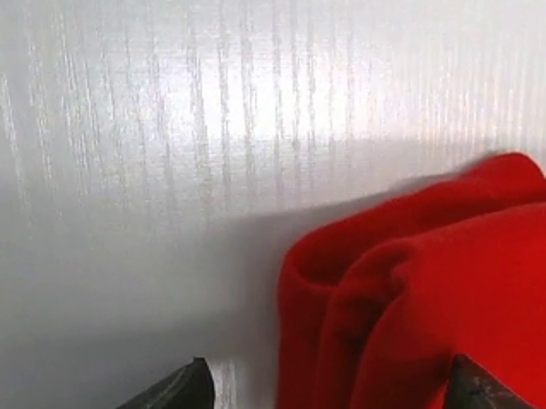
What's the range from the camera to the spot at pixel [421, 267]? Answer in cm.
14.2 centimeters.
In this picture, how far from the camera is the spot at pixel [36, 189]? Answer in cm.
13.3 centimeters.
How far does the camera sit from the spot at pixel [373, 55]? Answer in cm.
16.4 centimeters.
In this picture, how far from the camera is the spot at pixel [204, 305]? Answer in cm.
15.2 centimeters.
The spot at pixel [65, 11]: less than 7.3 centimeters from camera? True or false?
False.
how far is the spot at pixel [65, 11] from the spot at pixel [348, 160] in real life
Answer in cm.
6.9 centimeters.
